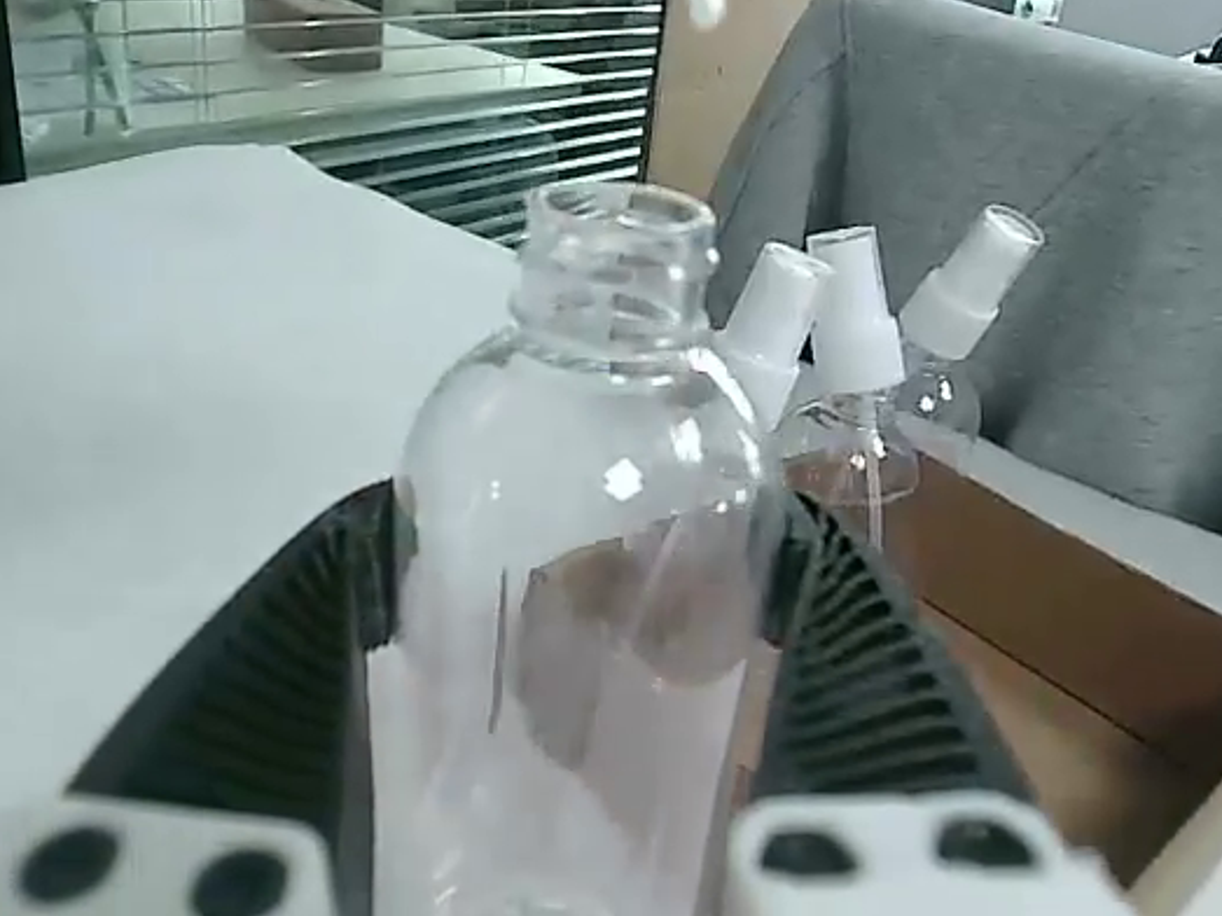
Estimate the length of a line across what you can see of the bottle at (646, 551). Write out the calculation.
Physical size ≈ 4.1 cm
Opposite edges: (414, 551), (772, 551)
Size in pixels = 772 - 414 = 358 px
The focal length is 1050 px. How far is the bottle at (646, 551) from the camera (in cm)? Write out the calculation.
Distance = focal length · physical size / size in pixels = 1050 · 4.1 / 358 = 12.0 cm
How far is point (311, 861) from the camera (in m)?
0.072
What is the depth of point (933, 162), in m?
0.479
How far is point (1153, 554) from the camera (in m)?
0.425
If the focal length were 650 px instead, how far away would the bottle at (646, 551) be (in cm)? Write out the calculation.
Distance = focal length · physical size / size in pixels = 650 · 4.1 / 358 = 7.4 cm
